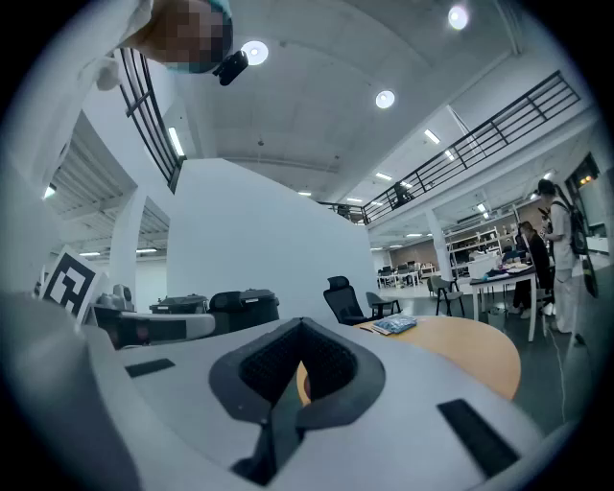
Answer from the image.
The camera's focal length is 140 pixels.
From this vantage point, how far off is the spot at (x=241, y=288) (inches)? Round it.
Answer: 73 in
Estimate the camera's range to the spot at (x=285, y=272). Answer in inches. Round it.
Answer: 86 in
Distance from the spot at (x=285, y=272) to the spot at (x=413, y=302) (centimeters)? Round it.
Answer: 359 cm
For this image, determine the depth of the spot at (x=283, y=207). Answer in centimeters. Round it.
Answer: 242 cm
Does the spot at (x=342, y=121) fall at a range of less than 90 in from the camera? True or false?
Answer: False
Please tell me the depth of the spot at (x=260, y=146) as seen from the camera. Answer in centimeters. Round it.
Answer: 408 cm
